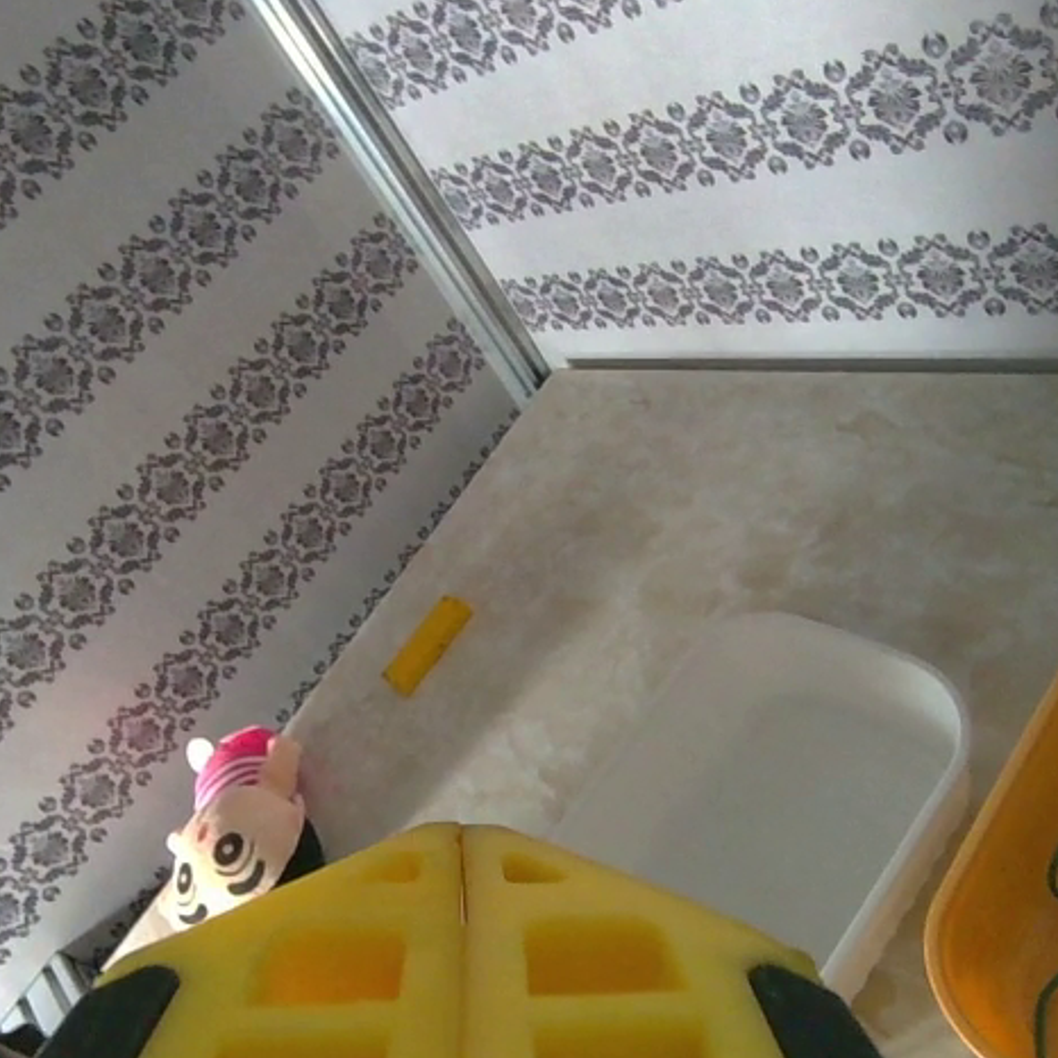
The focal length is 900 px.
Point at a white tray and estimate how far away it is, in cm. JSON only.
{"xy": [786, 786], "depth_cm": 50.8}
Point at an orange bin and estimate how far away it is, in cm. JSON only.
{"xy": [1004, 934], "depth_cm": 39.4}
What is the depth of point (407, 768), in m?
0.686
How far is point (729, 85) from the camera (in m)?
0.597
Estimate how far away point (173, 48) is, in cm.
71.6
